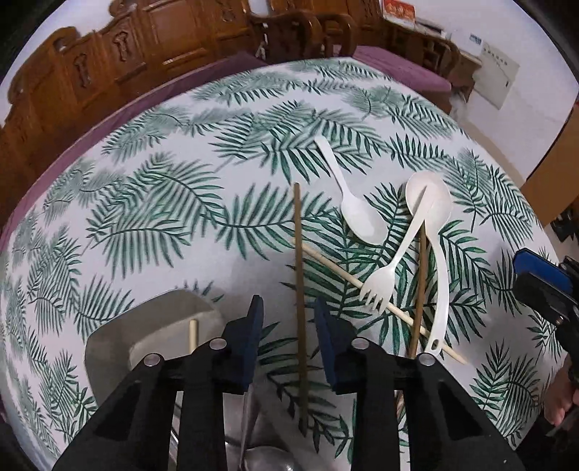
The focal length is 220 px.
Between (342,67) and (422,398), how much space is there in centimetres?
56.7

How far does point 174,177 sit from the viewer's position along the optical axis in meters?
0.231

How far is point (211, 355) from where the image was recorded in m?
0.071

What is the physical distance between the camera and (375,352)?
0.072m

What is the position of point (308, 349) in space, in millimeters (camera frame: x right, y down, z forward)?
(14, 75, 149)

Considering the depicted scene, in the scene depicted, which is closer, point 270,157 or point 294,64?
point 270,157

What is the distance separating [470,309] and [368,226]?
132 millimetres

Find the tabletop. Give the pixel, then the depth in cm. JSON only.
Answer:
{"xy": [224, 203], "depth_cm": 20.7}

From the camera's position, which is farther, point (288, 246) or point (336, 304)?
point (288, 246)

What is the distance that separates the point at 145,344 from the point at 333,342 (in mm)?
160

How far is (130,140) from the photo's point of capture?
0.287m

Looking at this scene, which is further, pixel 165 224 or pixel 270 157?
pixel 270 157

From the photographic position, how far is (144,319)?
0.418 ft

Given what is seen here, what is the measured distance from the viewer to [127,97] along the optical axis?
62.8 centimetres

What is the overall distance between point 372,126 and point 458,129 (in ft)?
0.655

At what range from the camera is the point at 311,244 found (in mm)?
186

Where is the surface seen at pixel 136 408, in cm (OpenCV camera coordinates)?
(-4.6, 4.9, 4.1)

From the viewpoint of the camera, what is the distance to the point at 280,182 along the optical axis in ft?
0.706
